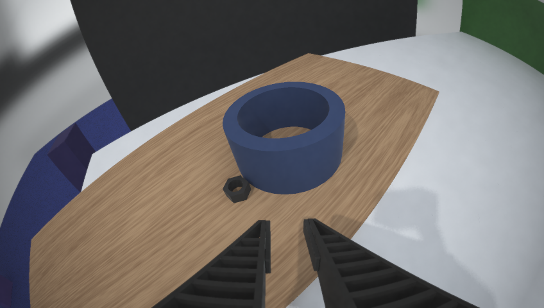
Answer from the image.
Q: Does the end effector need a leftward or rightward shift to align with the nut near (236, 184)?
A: left
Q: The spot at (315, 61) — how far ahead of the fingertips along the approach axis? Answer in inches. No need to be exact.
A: 12in
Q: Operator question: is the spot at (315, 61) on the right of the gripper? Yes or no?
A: yes
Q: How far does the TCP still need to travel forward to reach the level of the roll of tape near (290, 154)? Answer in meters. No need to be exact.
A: 0.04m
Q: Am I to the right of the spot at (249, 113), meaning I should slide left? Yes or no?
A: yes
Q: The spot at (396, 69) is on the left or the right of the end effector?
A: right
